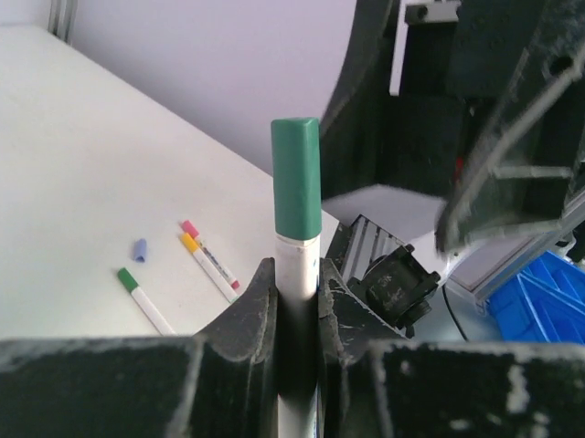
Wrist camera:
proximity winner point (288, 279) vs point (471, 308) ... Point (288, 279).
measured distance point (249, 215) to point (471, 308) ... 19 inches.
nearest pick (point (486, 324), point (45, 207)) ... Point (45, 207).
